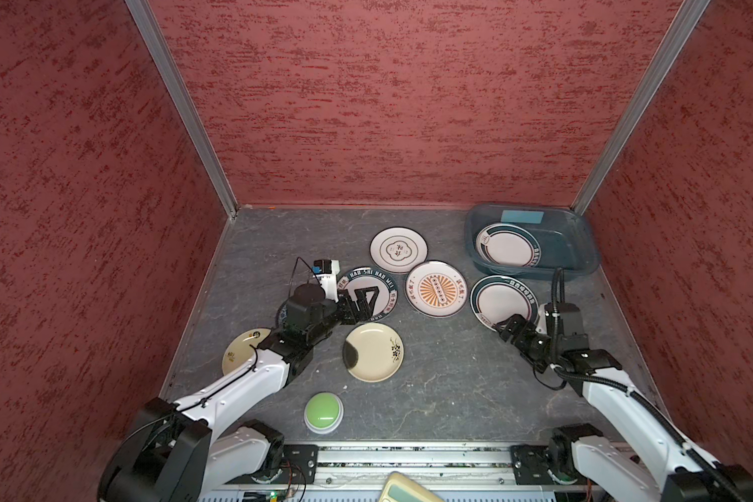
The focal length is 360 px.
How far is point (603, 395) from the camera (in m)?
0.56
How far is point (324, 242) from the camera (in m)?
1.16
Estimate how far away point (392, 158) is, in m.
1.12
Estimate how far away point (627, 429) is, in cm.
51.4
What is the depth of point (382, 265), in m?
1.08
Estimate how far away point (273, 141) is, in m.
1.08
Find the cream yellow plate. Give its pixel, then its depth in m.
(381, 350), 0.917 m
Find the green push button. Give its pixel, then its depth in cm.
(323, 412), 80.1 cm
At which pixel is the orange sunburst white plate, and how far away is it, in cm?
(433, 287), 103.6 cm
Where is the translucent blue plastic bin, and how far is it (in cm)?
(570, 250), 113.7 cm
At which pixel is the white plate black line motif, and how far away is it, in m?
(398, 248), 1.126 m
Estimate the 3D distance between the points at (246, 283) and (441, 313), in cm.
56.3
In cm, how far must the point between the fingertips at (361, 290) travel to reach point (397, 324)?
18.1
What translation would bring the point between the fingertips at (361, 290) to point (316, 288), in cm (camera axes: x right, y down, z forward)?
-7.2, -2.7, -17.2
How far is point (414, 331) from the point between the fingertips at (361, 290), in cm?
20.8
